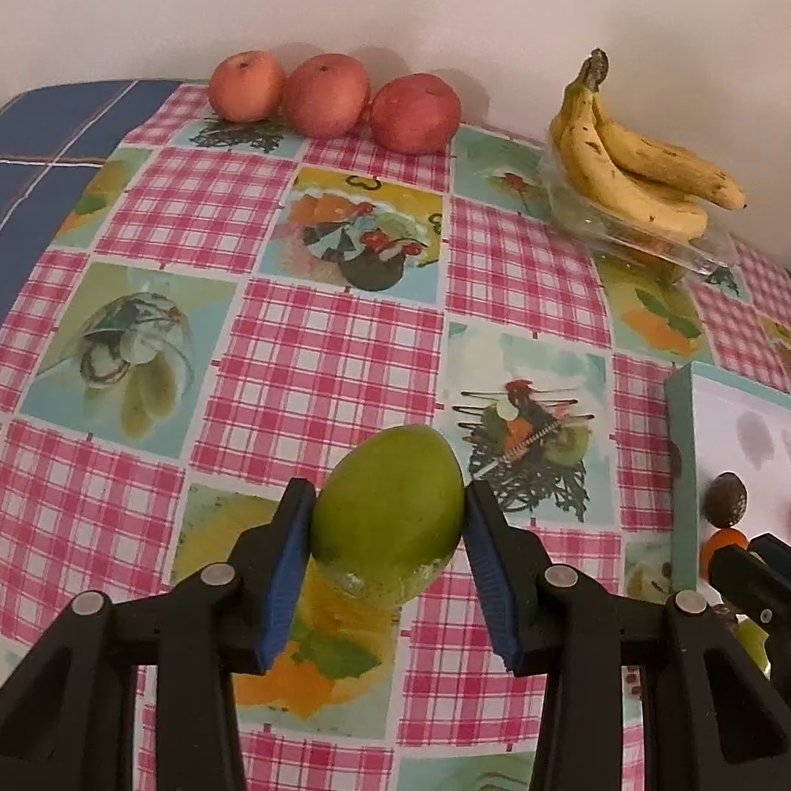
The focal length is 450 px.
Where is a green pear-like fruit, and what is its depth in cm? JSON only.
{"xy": [390, 508], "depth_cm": 9.5}
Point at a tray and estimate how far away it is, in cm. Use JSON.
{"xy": [754, 433], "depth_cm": 27.3}
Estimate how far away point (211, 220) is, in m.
0.280
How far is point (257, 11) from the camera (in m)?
0.320
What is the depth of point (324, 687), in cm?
17.1
